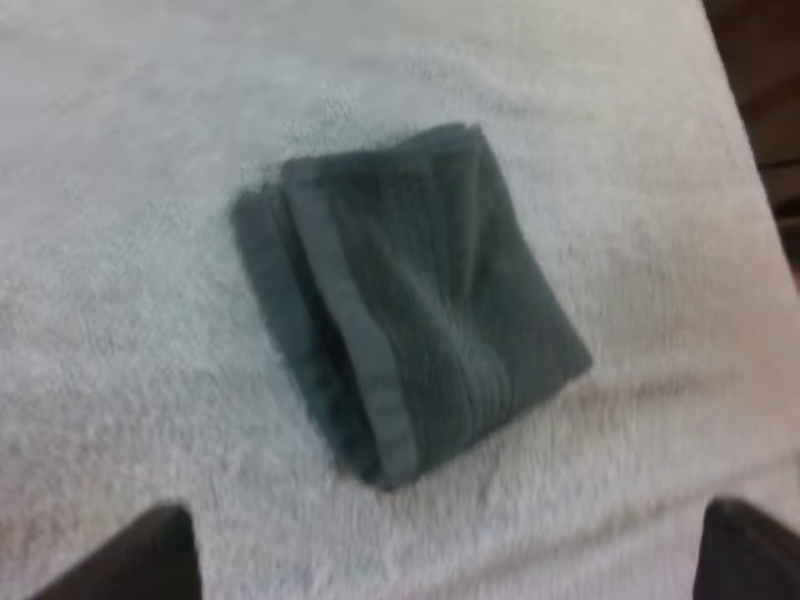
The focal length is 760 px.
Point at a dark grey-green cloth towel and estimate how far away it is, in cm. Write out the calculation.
Pixel: (418, 321)
Opposite edges: (339, 153), (477, 441)
Span in pixels = √((477 − 339)² + (441 − 153)²) = 319 px
Actual span ≈ 12.5 cm
Distance from the camera = focal length × actual span / span in pixels = 760 × 12.5 / 319 = 29.8 cm
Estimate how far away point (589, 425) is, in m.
0.358
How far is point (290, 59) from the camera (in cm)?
32.2
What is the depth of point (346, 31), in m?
0.343
